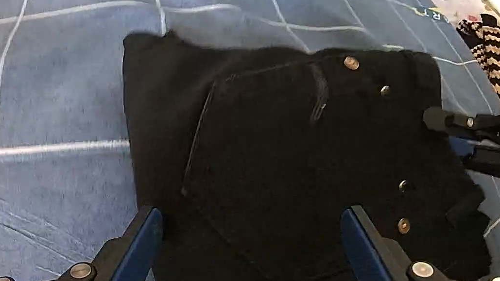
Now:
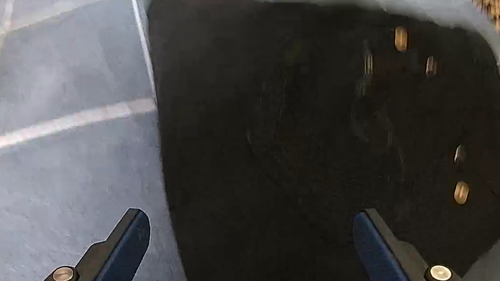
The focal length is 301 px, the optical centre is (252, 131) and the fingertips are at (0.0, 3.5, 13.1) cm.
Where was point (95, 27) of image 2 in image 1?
[115, 36]
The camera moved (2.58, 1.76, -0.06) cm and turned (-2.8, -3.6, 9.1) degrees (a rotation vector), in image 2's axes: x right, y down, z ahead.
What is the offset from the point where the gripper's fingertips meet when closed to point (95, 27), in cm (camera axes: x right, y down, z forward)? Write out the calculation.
In image 1: (115, 36)
Lens distortion: too large to triangulate
Depth by eye ≈ 20.3 cm
Right of the camera ≈ -12.3 cm
Down from the camera ≈ -8.2 cm
From the fingertips = (right, down, depth) − fingertips = (-12.3, -8.2, 20.3) − (0.0, 3.5, 13.1) = (-12.3, -11.7, 7.2) cm
Between the fingers? no
